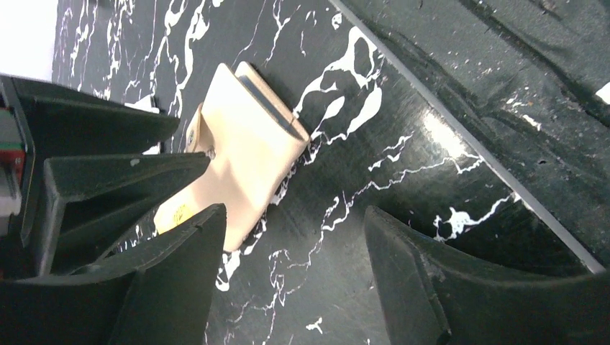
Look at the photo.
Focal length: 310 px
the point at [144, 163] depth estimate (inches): 6
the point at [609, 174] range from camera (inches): 4
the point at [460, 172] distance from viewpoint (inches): 5
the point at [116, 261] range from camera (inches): 3
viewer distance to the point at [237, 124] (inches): 7
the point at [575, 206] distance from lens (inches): 4
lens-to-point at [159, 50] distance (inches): 11
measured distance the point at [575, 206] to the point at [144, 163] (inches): 7
